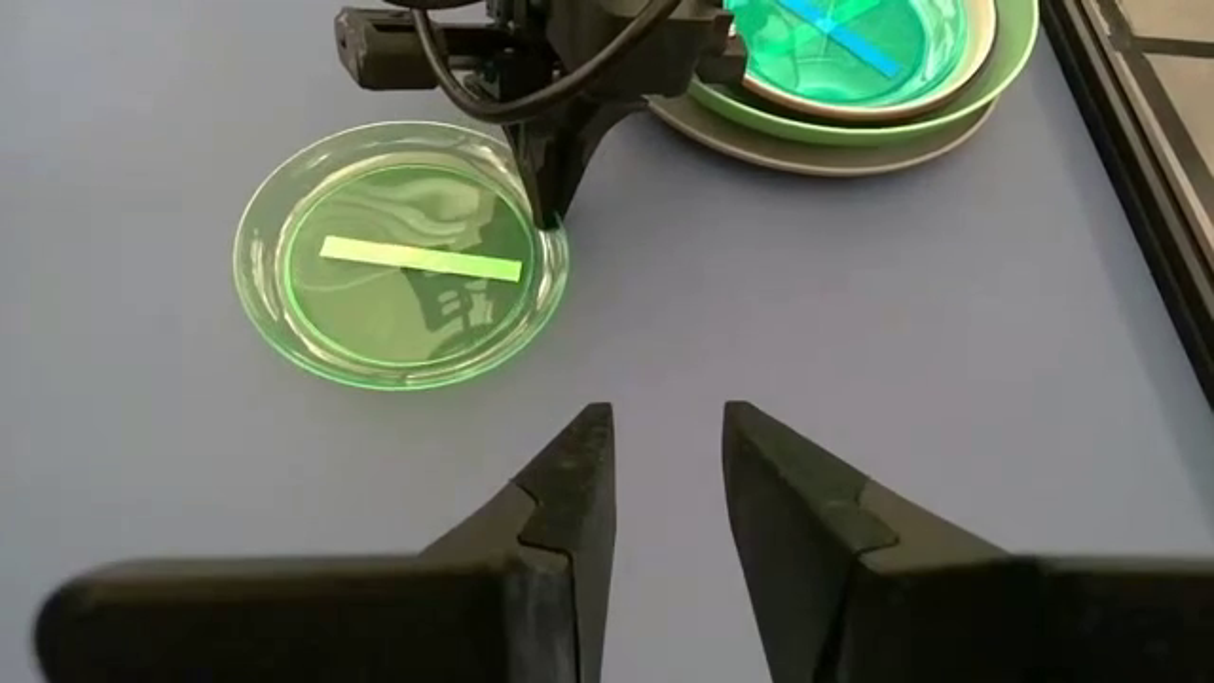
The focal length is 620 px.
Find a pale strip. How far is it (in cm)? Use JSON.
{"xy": [420, 257], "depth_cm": 31.2}
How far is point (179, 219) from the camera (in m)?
0.314
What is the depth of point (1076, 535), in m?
0.274
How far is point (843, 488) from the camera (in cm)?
7.3
